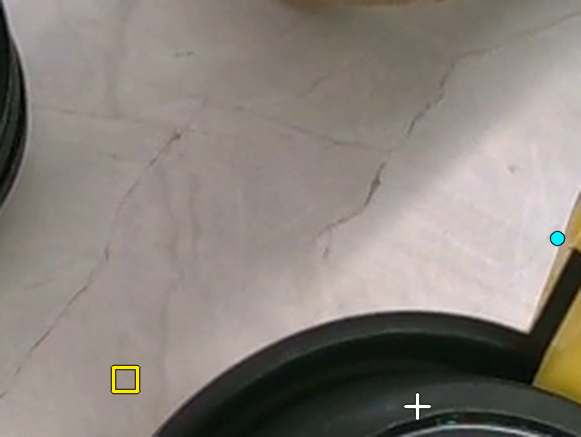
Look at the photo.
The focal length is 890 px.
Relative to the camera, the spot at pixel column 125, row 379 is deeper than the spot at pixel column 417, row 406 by 10.9cm.
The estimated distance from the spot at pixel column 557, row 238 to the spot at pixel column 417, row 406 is 15.5cm.
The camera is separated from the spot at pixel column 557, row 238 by 23.8cm.
